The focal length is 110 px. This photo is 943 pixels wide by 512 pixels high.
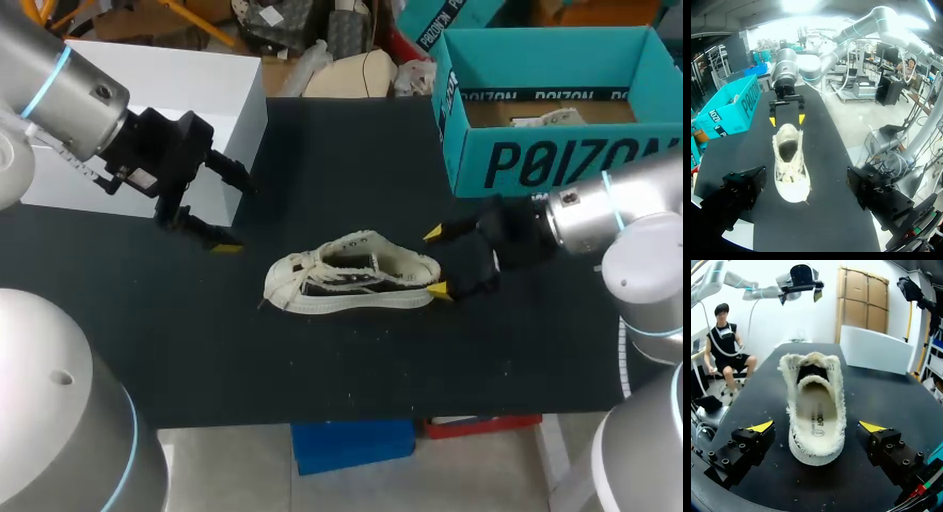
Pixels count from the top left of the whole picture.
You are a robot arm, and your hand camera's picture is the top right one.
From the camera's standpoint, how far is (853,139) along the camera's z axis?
4.355 feet

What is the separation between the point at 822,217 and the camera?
220 mm

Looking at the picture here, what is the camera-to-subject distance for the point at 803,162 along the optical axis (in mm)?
278

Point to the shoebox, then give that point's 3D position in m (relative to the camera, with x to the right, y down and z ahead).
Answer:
(732, 107), at (-0.334, -0.076, 0.343)

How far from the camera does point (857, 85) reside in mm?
1795

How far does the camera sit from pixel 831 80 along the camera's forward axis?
2.547 metres

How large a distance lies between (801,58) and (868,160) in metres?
1.060

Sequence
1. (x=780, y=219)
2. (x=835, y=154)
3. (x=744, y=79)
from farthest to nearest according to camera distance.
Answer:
(x=744, y=79) > (x=835, y=154) > (x=780, y=219)

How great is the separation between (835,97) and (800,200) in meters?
1.992

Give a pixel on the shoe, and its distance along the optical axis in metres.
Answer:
(788, 168), 0.247 metres

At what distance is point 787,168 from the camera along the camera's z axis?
0.247 m

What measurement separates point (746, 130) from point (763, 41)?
5360 millimetres

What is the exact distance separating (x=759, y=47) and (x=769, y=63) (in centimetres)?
391.1

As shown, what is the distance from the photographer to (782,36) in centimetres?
338.6

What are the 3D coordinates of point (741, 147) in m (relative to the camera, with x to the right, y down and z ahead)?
(-0.313, 0.087, 0.376)

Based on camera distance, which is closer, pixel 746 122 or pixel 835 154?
pixel 835 154

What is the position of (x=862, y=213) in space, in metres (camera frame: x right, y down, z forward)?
(0.135, 0.240, 0.219)

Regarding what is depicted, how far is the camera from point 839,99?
6.546ft

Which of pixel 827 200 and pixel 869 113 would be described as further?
pixel 869 113
